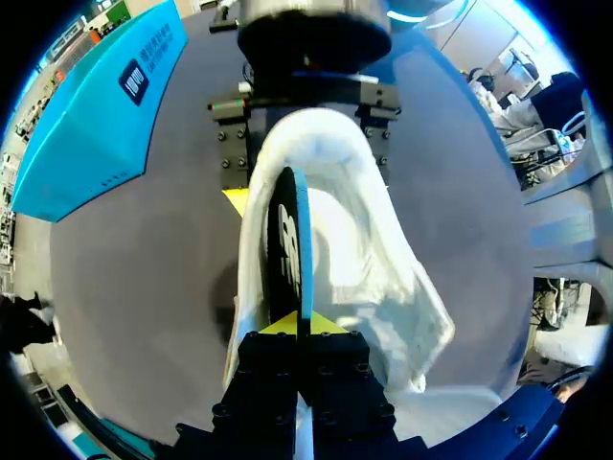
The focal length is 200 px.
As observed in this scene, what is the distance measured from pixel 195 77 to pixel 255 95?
223 millimetres

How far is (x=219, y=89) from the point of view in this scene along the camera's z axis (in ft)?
0.66

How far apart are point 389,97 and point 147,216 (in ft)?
0.82

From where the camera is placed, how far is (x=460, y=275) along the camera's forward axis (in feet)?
0.63

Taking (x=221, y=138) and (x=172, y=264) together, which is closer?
(x=221, y=138)

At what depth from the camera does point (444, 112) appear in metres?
0.23

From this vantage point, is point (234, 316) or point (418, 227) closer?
point (234, 316)

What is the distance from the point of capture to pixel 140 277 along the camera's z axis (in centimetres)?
16.4

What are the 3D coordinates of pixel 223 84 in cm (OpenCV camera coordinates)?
(-11.1, -20.4, 20.4)

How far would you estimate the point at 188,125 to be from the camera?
19.2cm

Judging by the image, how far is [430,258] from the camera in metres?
0.19

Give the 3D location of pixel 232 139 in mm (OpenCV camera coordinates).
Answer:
(-50, -65, 122)

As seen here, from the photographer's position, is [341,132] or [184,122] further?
[184,122]

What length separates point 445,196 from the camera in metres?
0.20

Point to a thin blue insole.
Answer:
[290, 244]

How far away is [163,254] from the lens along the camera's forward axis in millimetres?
170

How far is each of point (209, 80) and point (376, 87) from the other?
24.8cm

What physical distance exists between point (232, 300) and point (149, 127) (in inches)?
9.58
